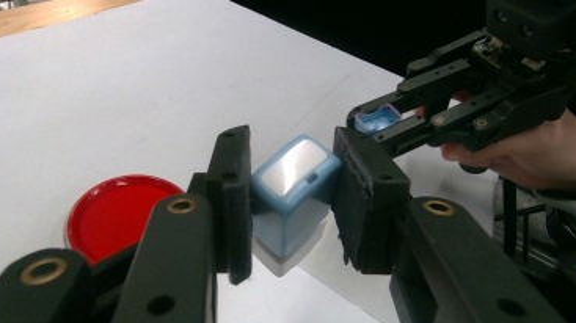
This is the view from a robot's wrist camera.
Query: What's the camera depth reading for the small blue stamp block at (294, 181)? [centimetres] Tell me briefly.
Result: Depth: 9.4cm.
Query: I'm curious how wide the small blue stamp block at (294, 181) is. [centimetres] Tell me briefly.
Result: 3.5cm or so.
